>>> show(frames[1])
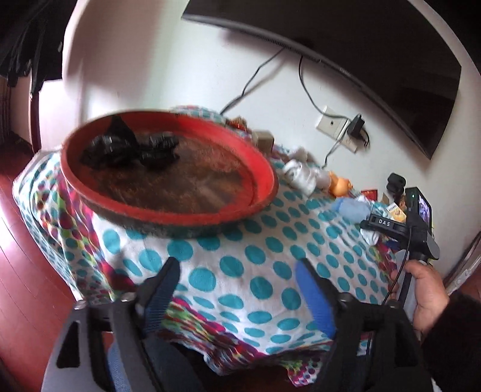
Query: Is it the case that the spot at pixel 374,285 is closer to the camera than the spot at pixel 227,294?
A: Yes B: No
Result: B
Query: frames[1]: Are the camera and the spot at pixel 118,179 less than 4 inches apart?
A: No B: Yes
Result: A
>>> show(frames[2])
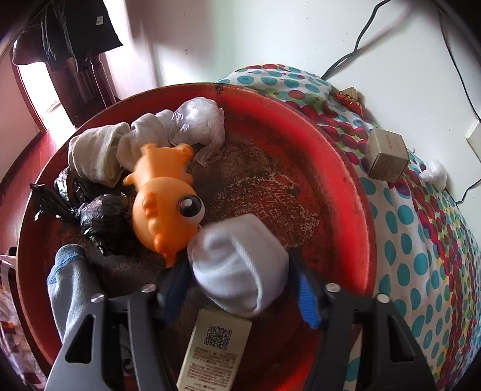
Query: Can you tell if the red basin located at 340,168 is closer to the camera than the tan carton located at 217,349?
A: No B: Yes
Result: A
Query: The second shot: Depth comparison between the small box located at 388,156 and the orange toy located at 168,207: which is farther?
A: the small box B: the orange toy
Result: A
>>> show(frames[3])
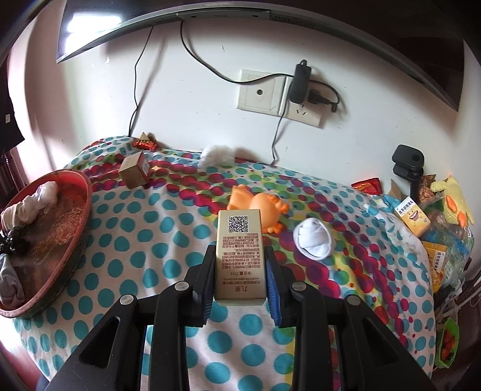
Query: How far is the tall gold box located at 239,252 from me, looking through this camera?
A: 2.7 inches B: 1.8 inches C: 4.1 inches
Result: C
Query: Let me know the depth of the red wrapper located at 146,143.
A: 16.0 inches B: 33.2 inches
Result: A
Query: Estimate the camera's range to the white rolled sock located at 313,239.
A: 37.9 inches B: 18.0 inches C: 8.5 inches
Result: C
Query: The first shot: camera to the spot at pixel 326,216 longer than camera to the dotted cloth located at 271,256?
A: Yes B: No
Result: A
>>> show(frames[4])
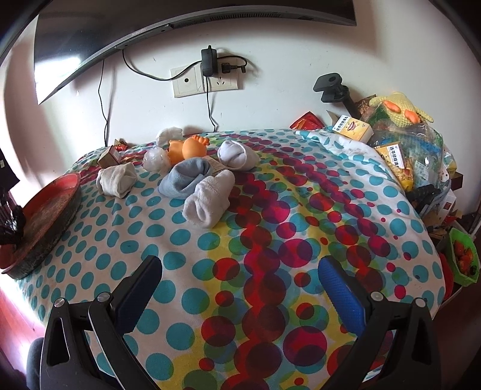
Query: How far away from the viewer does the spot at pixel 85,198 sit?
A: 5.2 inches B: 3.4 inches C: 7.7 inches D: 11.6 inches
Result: D
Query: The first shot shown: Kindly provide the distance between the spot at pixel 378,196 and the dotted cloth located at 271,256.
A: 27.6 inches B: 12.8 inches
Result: A
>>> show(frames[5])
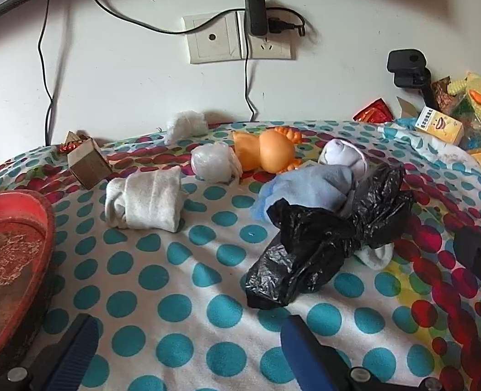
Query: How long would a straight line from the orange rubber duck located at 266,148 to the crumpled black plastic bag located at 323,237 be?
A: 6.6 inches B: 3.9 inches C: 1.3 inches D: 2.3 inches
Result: A
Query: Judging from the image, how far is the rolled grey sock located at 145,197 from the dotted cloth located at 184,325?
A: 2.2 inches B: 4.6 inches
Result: B
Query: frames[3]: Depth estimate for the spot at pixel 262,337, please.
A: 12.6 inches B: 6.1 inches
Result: B
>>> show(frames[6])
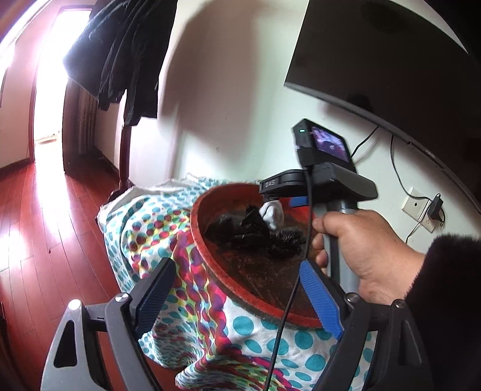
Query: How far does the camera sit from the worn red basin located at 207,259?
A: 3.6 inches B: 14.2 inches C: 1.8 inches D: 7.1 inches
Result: D
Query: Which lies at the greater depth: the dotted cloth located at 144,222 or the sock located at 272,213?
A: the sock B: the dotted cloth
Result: B
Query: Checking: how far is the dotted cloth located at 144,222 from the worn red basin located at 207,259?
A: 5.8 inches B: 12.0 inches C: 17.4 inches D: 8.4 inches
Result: B
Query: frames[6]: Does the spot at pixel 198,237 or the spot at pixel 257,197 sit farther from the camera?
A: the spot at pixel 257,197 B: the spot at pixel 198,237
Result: A
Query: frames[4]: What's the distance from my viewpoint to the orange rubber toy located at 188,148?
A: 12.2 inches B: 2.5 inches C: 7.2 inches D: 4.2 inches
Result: A
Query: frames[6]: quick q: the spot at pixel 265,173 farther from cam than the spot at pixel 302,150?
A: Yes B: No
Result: A
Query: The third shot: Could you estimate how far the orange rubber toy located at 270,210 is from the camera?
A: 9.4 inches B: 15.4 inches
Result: A
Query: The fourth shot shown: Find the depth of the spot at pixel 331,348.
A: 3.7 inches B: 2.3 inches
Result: A
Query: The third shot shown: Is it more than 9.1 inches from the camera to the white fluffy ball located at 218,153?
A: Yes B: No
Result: A
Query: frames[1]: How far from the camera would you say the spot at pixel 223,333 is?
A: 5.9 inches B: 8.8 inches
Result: B
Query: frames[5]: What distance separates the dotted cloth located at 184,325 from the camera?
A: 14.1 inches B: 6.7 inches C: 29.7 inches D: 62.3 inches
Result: B
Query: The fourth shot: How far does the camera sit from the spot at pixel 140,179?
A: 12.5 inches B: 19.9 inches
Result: A
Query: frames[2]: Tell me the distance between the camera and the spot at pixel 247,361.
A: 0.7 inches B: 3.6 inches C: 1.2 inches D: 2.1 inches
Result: B
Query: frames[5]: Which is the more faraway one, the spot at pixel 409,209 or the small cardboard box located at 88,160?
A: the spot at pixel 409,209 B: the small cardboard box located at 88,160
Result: B
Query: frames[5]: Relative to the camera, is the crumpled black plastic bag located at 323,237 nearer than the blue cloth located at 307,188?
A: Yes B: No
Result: A
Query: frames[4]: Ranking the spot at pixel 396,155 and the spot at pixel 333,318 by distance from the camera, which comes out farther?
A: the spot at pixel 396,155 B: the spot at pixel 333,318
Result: A
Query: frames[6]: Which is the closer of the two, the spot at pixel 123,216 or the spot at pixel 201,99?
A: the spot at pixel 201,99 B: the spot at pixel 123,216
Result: B
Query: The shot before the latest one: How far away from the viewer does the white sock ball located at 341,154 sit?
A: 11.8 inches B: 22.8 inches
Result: A
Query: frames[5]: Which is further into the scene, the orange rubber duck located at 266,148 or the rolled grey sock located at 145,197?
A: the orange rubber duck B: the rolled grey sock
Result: A
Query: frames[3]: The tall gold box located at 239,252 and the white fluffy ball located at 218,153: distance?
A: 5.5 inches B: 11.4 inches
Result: B
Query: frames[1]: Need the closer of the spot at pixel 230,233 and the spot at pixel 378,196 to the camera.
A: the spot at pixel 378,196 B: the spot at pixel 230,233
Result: B
